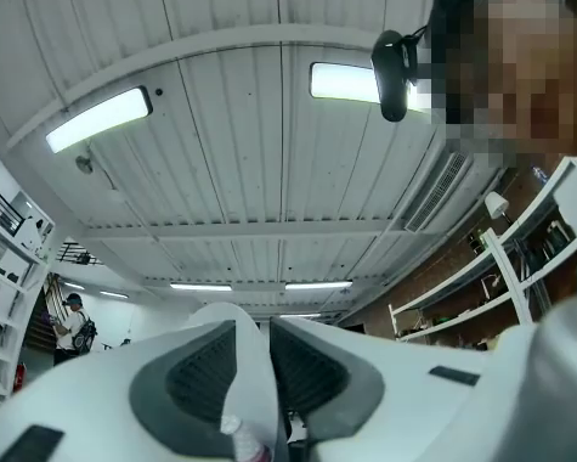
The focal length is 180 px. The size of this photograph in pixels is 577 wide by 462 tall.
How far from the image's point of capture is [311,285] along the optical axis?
3.33 meters

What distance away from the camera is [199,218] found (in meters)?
2.25

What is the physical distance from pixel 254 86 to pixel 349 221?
1.98 meters

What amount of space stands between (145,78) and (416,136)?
243.1 cm

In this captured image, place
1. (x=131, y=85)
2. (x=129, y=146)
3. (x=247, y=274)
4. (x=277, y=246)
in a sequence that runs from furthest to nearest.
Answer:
1. (x=247, y=274)
2. (x=277, y=246)
3. (x=129, y=146)
4. (x=131, y=85)

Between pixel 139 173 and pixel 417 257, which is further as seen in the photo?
pixel 417 257

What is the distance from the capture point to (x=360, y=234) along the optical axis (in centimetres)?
248.3

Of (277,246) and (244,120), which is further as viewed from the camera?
(277,246)

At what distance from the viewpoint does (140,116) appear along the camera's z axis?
0.83 metres

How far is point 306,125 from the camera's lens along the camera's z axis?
1.46 meters

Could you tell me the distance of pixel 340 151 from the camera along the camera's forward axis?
1.69 m

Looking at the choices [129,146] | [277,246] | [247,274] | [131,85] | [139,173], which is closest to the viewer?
[131,85]

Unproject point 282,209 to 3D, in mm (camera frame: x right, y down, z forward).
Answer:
(-71, -263, 2273)

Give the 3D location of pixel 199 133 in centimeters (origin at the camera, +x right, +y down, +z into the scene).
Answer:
(-74.6, -86.4, 137.0)

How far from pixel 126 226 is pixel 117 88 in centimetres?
209.8

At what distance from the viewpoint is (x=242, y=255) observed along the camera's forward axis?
10.242 ft

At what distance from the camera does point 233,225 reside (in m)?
2.33

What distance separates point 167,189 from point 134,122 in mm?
831

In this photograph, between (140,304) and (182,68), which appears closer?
(182,68)

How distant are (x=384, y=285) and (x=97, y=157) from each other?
18.754ft

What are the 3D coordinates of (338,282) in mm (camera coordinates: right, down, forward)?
(934, 950, 3381)

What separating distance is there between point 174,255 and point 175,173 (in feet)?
6.38

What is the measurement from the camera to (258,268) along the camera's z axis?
3.54 meters
